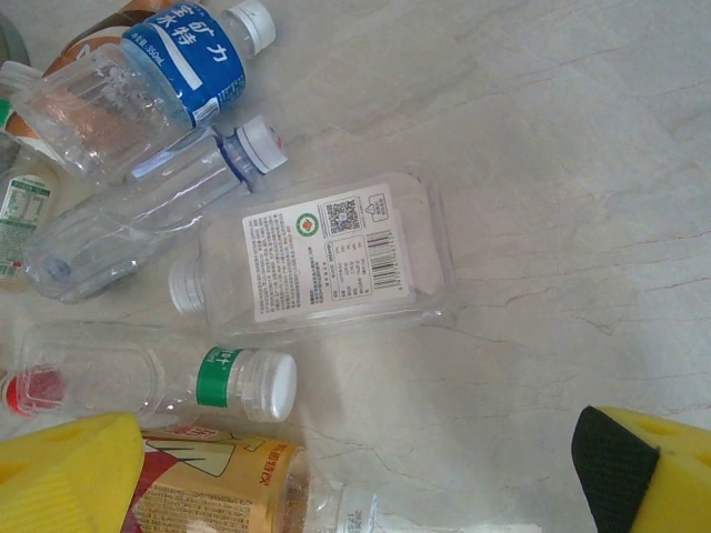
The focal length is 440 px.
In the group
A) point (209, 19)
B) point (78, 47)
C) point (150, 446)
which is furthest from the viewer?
point (78, 47)

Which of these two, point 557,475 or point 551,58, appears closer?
point 557,475

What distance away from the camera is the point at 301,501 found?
0.242 meters

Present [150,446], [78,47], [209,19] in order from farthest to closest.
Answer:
[78,47]
[209,19]
[150,446]

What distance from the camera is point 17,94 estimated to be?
233 mm

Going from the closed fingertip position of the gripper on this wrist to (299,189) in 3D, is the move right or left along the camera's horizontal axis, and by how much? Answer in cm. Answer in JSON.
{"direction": "left", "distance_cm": 2.9}

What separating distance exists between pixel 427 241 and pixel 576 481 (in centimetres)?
15.8

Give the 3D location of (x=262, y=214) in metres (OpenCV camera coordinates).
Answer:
(-0.048, -0.029, 0.241)

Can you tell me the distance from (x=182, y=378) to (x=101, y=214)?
114mm

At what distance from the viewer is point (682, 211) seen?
242 mm

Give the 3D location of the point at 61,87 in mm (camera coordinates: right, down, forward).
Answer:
(-158, -99, 237)

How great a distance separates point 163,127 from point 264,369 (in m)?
0.156

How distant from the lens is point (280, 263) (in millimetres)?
237

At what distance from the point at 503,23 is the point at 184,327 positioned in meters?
0.276

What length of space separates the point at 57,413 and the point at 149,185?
15.1 centimetres

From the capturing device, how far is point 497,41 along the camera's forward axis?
0.903 ft

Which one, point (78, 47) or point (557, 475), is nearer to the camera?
point (557, 475)

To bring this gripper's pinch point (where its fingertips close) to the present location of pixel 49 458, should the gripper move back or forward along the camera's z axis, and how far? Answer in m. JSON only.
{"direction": "back", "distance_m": 0.023}

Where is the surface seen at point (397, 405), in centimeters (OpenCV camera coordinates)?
(2.9, 8.4, 26.5)

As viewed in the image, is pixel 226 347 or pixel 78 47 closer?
pixel 226 347

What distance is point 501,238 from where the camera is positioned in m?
0.262

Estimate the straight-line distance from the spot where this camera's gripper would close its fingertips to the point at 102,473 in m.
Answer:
0.049

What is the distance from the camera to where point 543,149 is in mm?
262

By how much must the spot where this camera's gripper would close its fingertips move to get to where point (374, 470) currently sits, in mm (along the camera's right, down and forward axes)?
(14, 88, 171)

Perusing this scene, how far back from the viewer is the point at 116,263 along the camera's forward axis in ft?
0.922

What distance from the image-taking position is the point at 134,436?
0.092 meters

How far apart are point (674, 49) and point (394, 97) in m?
0.164
